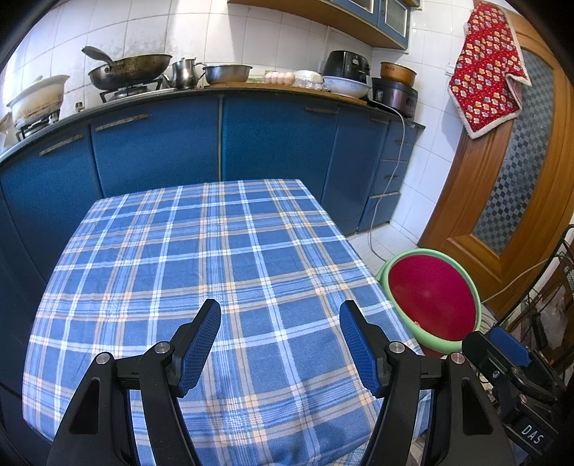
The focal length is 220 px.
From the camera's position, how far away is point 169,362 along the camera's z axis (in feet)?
0.219

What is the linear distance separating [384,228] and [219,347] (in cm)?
151.3

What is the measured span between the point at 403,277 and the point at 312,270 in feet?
0.934

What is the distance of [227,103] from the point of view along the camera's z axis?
1.738 ft

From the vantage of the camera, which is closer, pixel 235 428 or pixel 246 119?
pixel 235 428

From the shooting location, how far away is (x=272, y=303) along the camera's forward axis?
27.3 centimetres

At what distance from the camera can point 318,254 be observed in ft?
1.155

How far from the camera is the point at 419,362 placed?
62mm

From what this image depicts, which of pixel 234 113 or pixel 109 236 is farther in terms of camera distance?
pixel 234 113

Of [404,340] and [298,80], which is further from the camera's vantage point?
[298,80]

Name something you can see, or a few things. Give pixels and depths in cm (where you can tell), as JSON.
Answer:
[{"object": "wok", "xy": [128, 70]}, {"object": "blue plaid tablecloth", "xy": [201, 258], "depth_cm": 32.2}, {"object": "wooden door", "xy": [521, 161]}]

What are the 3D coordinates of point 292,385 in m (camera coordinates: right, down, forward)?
(0.010, 0.144, 0.194)

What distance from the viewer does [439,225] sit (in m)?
1.141

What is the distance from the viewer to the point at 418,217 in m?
1.327

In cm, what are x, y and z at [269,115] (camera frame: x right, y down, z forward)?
(-4.1, -41.3, 61.9)

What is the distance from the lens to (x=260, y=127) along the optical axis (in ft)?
2.071

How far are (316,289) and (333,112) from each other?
724 mm

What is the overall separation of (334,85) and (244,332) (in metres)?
0.930
